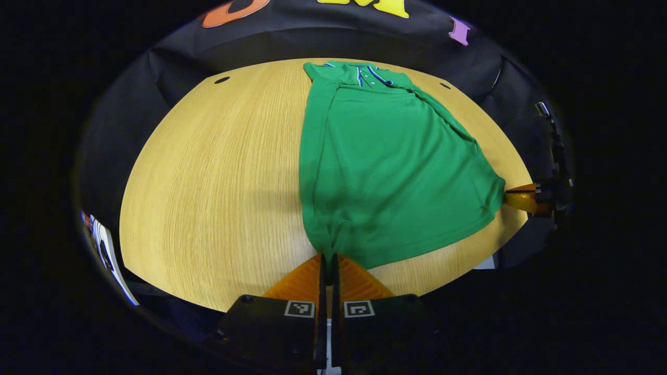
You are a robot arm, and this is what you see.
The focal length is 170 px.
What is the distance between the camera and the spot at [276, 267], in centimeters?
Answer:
The camera is 13.6 centimeters from the spot at [276, 267].
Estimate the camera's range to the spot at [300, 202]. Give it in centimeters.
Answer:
It's about 16.8 centimeters away.
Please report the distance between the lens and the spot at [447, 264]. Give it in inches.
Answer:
Depth: 5.6 inches.
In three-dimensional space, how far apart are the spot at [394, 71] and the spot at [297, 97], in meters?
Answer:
I get 0.404 meters.
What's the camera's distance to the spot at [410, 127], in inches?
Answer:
About 9.1 inches from the camera.
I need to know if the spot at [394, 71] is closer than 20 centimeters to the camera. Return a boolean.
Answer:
False
